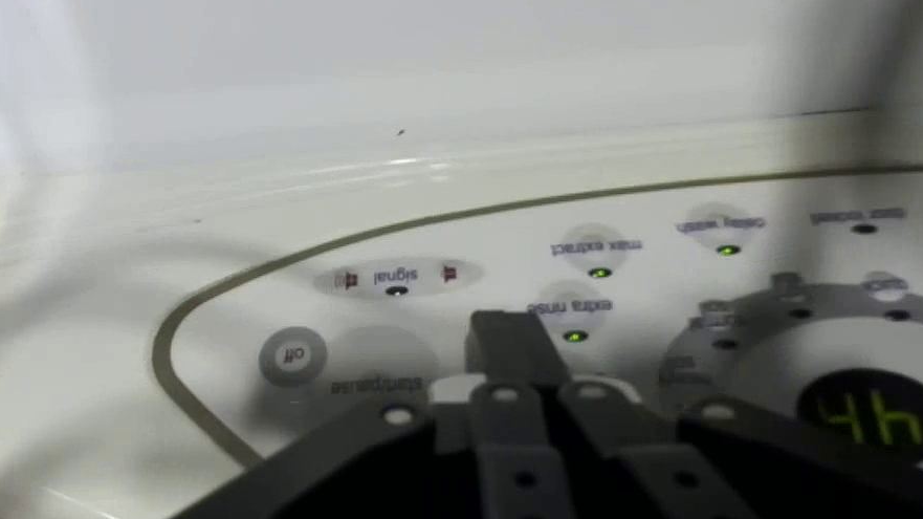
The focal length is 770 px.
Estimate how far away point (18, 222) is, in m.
0.250
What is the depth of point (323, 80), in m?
0.245
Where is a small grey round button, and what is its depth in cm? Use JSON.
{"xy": [293, 355], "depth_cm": 20.7}
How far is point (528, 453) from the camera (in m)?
0.104
